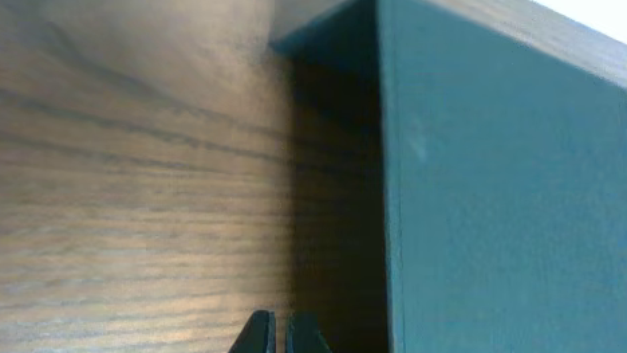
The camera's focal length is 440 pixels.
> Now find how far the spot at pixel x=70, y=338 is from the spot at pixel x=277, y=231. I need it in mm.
99
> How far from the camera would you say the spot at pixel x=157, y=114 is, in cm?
18.3
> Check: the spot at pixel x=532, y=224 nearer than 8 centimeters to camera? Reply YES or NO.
NO
